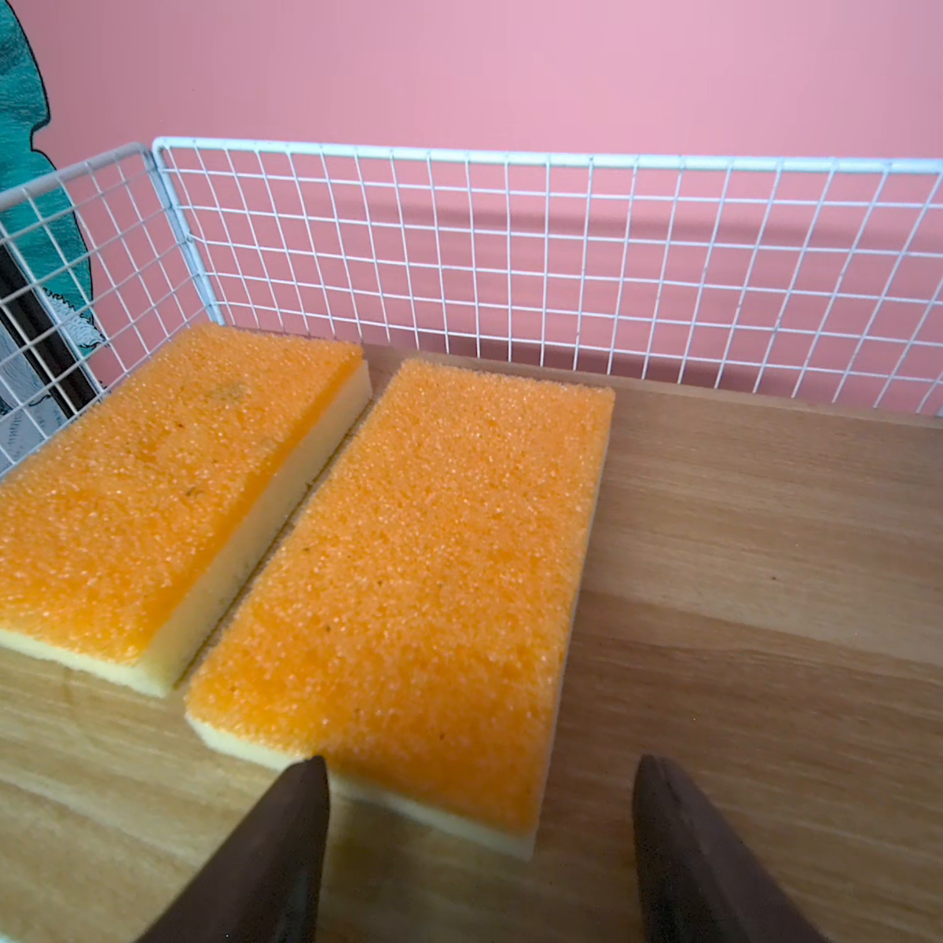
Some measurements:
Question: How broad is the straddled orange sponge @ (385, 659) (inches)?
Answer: 2.7 in.

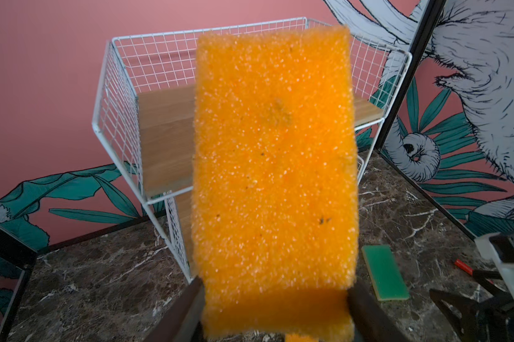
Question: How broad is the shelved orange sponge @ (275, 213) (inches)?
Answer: 2.5 in.

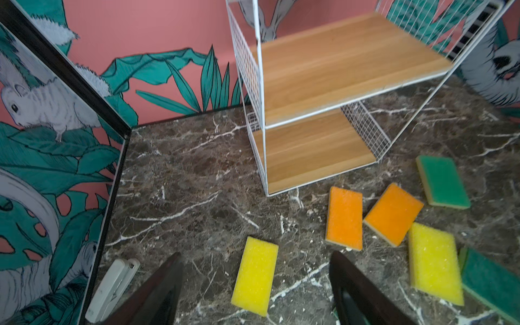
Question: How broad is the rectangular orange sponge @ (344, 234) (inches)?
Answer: 2.9 in.

